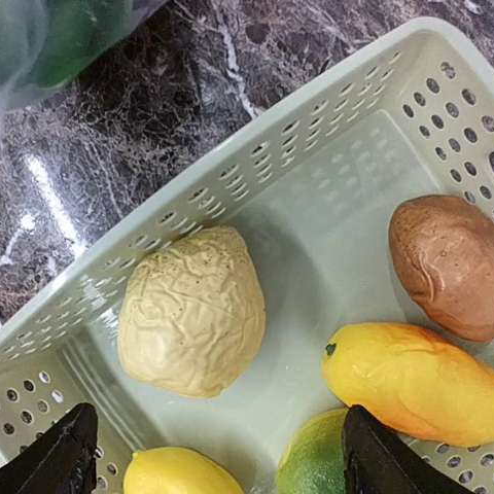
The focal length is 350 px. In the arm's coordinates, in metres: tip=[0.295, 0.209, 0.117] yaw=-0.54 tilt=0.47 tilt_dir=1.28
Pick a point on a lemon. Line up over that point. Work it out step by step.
Lemon: at (161, 470)
Going straight down, the gripper lands at: (235, 371)
Error right in the picture ≈ -0.042 m
Error up in the picture ≈ -0.068 m
Picture right, in the arm's axes = (cos(yaw), sin(yaw)) = (cos(-0.54), sin(-0.54)) = (0.858, -0.514)
Picture up, in the arm's axes = (-sin(yaw), cos(yaw)) = (0.514, 0.858)
Move = error right × picture right + error up × picture up = -0.042 × (0.858, -0.514) + (-0.068) × (0.514, 0.858) = (-0.071, -0.037) m
Target = tip + move = (0.295, 0.209) + (-0.071, -0.037) = (0.224, 0.172) m
Length of the move = √((-0.071)² + (-0.037)²) = 0.080 m
Lined up to begin with (within 0.02 m)? 0.080 ≥ 0.02, so no
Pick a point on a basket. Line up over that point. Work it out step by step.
Basket: at (406, 120)
Going straight down, the gripper lands at: (235, 371)
Error right in the picture ≈ 0.095 m
Error up in the picture ≈ 0.125 m
Picture right, in the arm's axes = (cos(yaw), sin(yaw)) = (cos(-0.54), sin(-0.54)) = (0.858, -0.514)
Picture up, in the arm's axes = (-sin(yaw), cos(yaw)) = (0.514, 0.858)
Move = error right × picture right + error up × picture up = 0.095 × (0.858, -0.514) + 0.125 × (0.514, 0.858) = (0.146, 0.058) m
Target = tip + move = (0.295, 0.209) + (0.146, 0.058) = (0.441, 0.267) m
Length of the move = √(0.146² + 0.058²) = 0.157 m
Lined up to begin with (within 0.02 m)? 0.157 ≥ 0.02, so no
